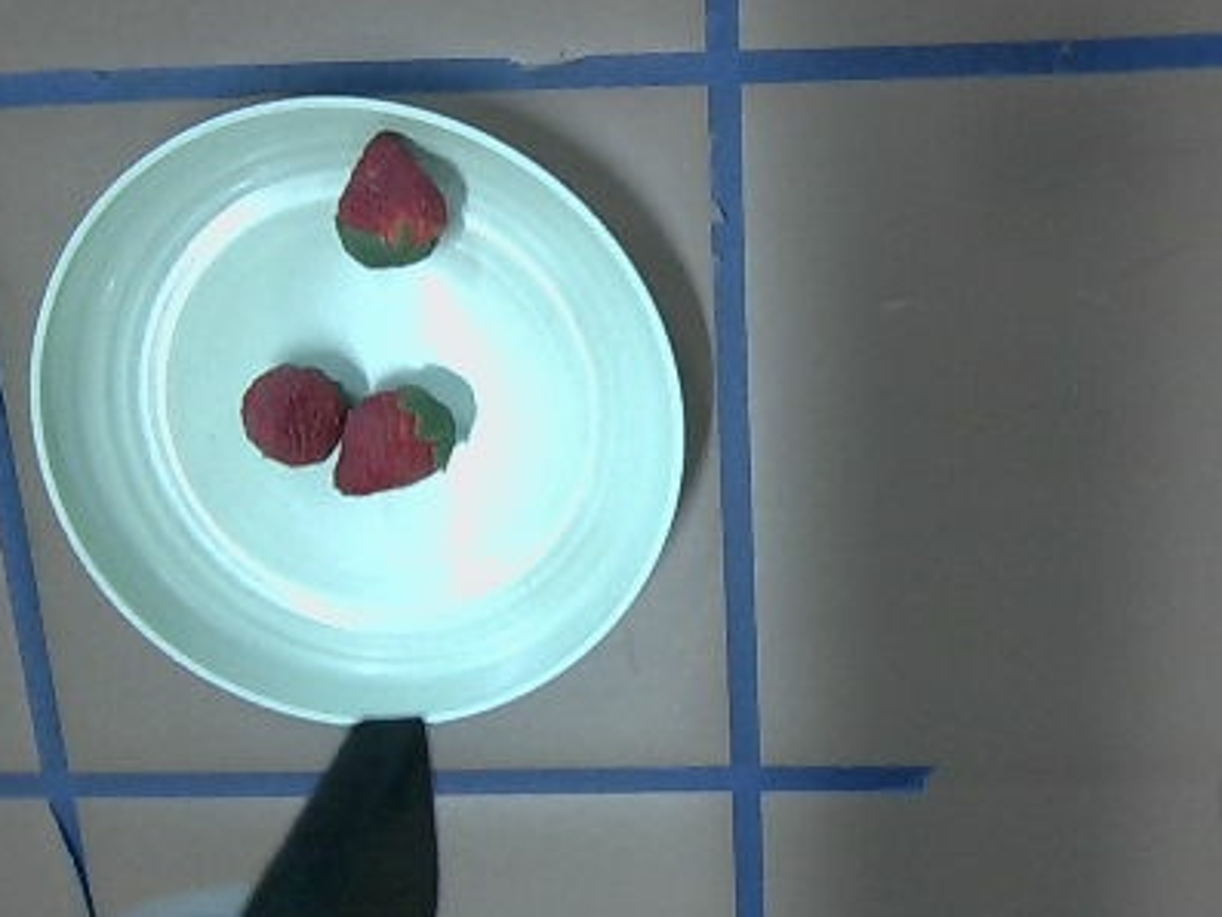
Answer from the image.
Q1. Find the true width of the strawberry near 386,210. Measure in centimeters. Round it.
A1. Roughly 3 cm

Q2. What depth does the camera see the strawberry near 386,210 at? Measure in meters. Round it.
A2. Roughly 0.40 m

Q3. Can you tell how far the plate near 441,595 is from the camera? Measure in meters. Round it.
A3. Roughly 0.46 m

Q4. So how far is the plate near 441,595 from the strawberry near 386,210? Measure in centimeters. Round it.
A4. Roughly 13 cm

